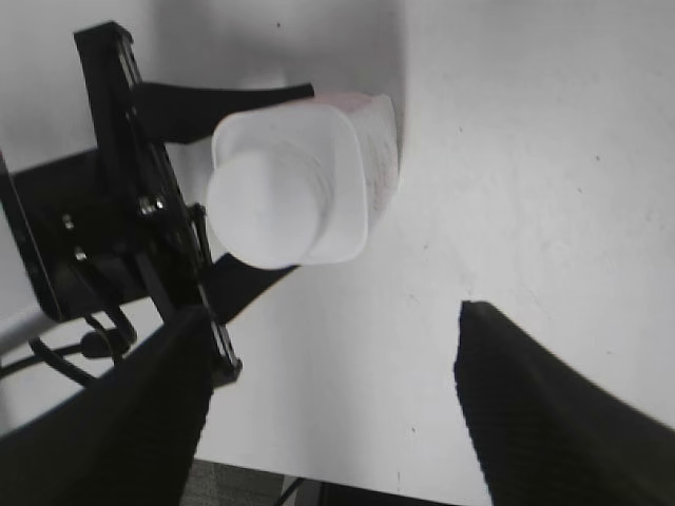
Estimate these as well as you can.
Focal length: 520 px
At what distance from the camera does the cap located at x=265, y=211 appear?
Approximately 158 mm
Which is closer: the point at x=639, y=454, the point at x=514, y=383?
The point at x=639, y=454
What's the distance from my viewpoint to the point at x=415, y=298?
Approximately 290 mm
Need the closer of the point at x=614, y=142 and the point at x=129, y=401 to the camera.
The point at x=129, y=401
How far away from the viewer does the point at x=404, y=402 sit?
Approximately 316 mm
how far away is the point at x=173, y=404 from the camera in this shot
Approximately 97 mm
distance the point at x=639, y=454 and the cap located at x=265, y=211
Approximately 117 mm
